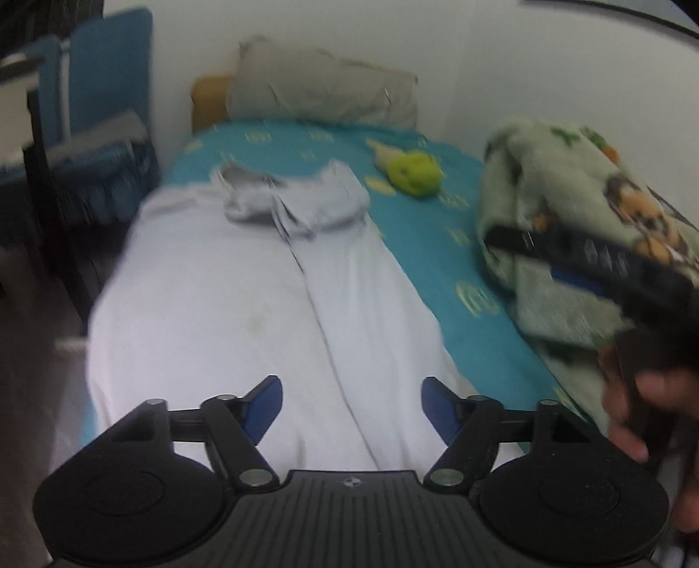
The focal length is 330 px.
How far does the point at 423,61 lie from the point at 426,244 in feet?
3.66

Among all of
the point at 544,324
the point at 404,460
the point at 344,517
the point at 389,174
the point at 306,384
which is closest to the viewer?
the point at 344,517

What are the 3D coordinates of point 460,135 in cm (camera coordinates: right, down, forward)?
(49.0, -78.6, 129.6)

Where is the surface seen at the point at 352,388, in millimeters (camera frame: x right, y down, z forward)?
(-1, 77, 300)

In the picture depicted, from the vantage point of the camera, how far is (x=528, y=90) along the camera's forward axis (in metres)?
0.87

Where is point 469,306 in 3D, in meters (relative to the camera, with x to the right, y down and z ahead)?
(0.162, -0.001, 0.437)

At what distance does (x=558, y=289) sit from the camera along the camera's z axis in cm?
36.7

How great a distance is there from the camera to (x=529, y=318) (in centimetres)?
41.0

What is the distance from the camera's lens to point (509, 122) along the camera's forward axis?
43.2 cm

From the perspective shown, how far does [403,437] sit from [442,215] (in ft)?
1.75

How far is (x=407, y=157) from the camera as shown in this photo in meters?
0.70

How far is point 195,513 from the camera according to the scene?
0.05 meters

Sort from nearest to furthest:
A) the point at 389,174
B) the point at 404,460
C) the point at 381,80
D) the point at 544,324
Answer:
the point at 404,460, the point at 544,324, the point at 389,174, the point at 381,80

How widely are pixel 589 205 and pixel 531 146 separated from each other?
0.436ft

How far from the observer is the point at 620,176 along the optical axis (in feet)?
1.03

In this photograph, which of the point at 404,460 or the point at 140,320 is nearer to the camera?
the point at 404,460

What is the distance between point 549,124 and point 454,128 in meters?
1.11

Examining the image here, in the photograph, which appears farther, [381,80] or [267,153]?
[381,80]

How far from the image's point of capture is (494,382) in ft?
1.12

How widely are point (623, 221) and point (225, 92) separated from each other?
1.17 meters

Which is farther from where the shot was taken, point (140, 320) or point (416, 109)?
point (416, 109)

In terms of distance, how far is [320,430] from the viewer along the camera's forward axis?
26.6cm

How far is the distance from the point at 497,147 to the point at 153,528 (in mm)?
609
